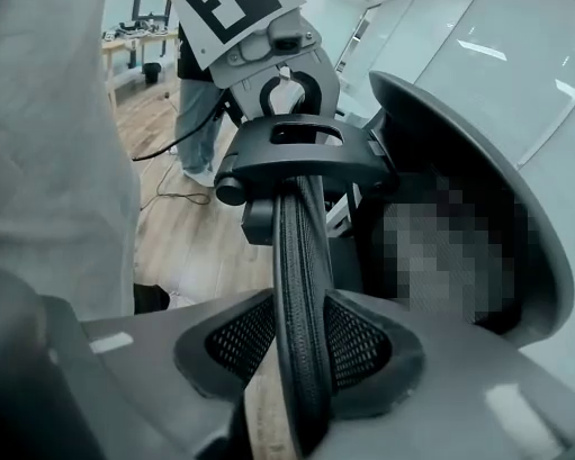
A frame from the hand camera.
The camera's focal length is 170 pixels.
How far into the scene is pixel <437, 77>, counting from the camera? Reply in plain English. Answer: 659 mm from the camera.
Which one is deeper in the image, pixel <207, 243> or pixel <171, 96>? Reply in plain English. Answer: I think pixel <171, 96>.
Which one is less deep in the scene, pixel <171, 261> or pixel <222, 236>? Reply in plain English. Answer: Looks like pixel <171, 261>.
